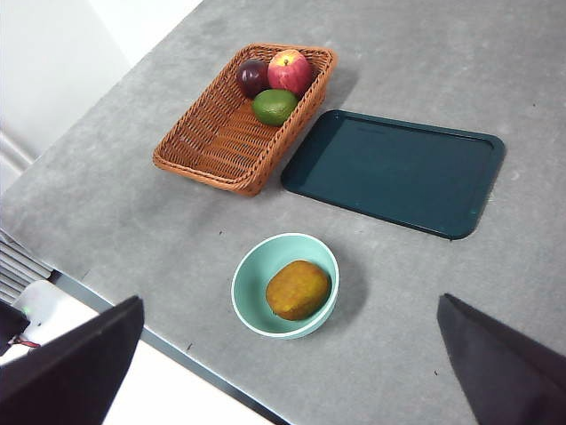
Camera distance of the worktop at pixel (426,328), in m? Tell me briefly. Around 0.413 metres.
